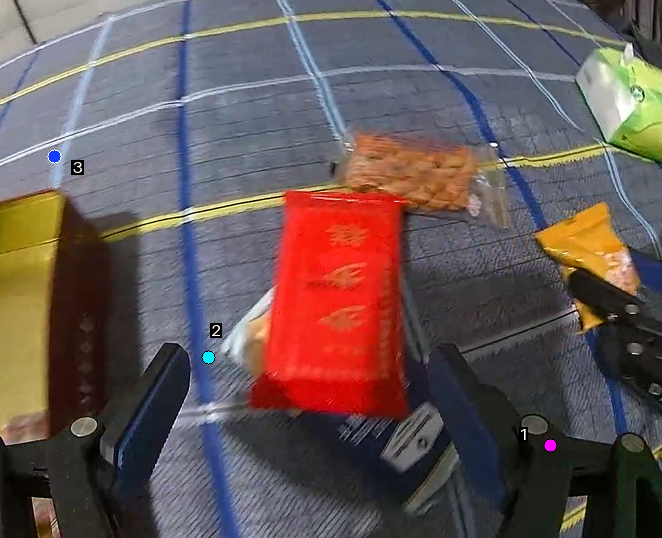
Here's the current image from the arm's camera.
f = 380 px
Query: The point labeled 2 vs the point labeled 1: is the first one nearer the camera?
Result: no
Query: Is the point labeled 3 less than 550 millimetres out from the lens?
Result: yes
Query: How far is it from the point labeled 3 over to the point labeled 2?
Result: 206 millimetres
